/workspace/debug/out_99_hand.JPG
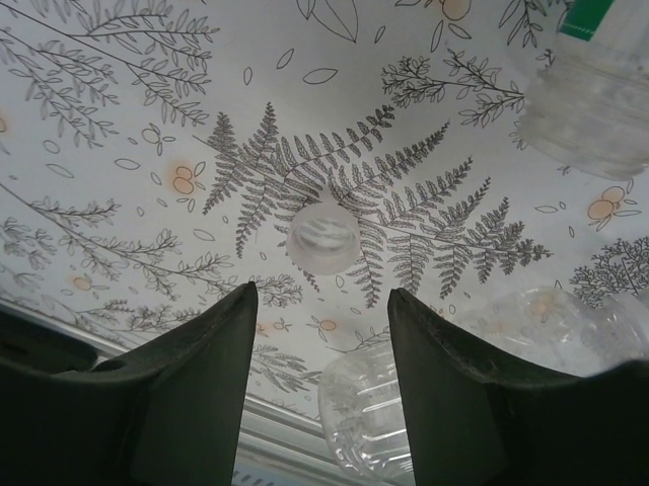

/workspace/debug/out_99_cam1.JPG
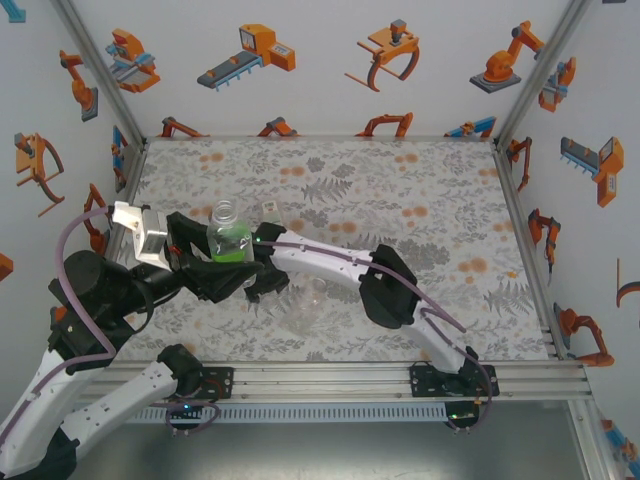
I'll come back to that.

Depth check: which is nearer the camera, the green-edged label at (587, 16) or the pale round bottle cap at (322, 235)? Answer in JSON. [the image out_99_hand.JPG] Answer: {"value": "green-edged label"}
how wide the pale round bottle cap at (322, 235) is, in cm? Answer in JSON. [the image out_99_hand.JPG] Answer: {"value_cm": 3.4}
